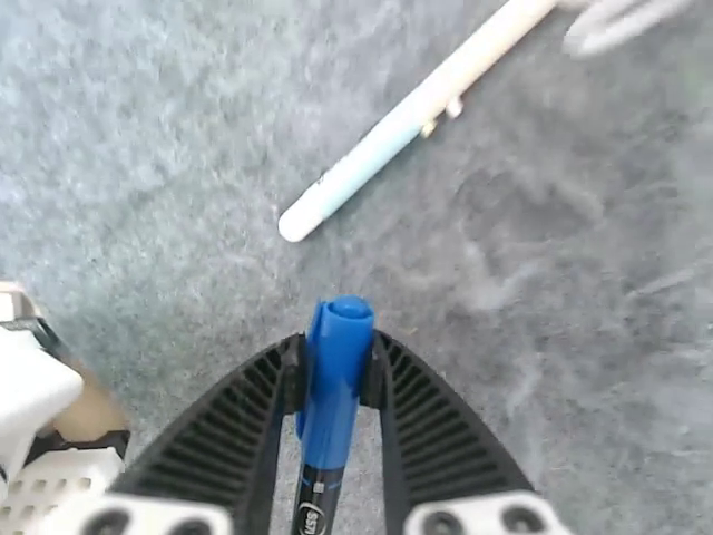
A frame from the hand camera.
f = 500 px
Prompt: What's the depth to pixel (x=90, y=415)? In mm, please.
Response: ~198 mm.

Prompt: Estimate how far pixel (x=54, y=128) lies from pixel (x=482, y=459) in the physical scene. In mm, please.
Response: ~198 mm.

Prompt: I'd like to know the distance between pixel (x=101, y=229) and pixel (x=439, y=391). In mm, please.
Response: ~153 mm.

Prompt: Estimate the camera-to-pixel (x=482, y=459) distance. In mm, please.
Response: ~90 mm.

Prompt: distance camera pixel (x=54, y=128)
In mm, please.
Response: ~196 mm.

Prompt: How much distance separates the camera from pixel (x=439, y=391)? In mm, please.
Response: ~110 mm.

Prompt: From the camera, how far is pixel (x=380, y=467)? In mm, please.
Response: ~203 mm.

